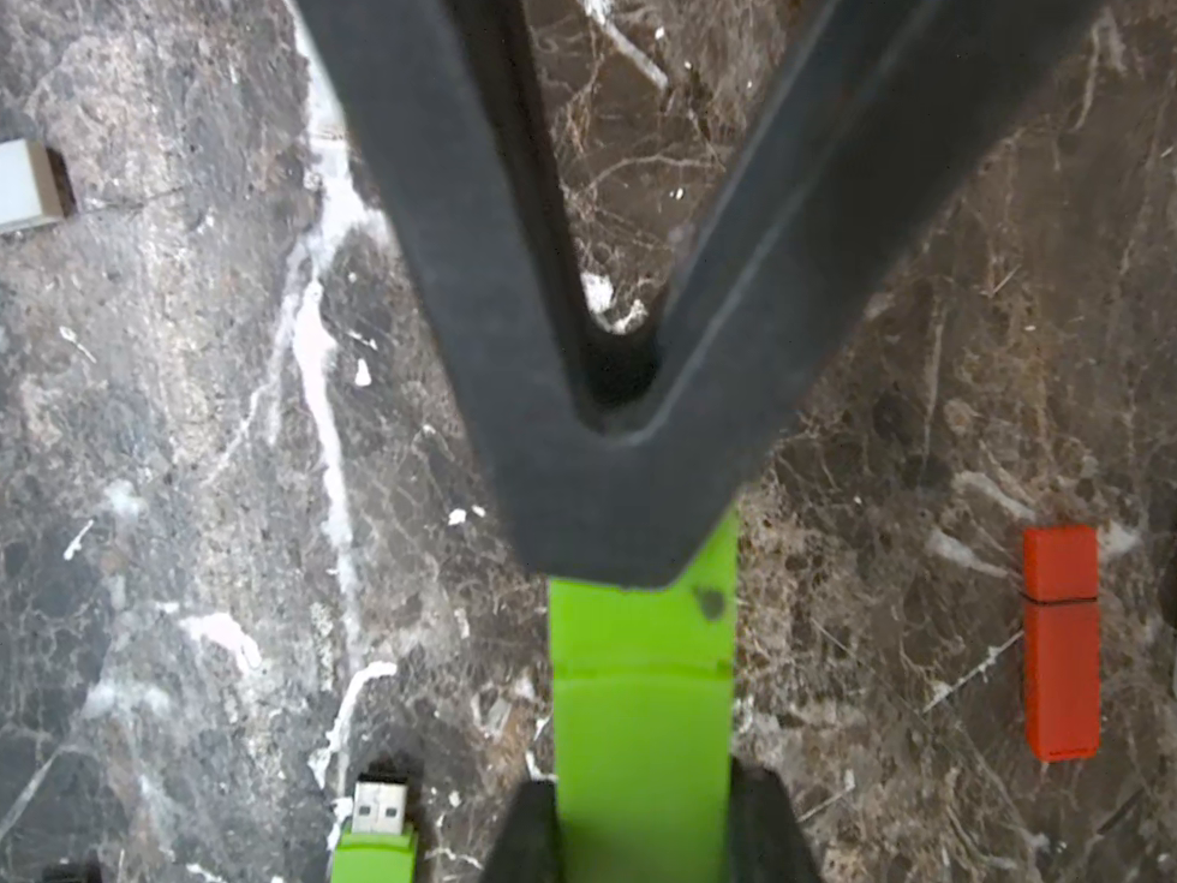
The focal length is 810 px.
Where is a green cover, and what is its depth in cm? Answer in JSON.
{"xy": [645, 649], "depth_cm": 8.3}
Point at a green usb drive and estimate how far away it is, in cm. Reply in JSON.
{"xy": [374, 864], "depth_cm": 18.8}
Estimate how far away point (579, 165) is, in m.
0.193
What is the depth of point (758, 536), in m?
0.202
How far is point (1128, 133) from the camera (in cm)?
20.7
